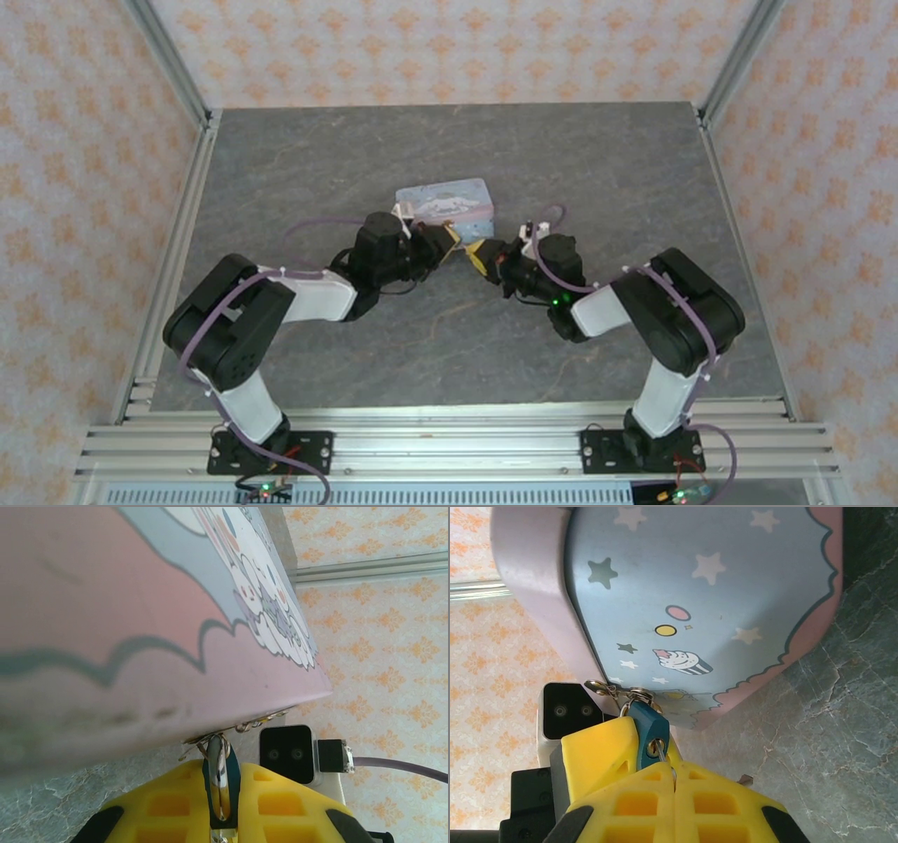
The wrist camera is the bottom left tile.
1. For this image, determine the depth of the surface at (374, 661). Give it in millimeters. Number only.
641
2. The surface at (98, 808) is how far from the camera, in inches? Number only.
6.4
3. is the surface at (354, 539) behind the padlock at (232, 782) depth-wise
yes
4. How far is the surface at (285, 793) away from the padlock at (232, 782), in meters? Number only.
0.015
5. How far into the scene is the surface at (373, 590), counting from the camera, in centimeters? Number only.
67.1
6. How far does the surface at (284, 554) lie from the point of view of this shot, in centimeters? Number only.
56.5
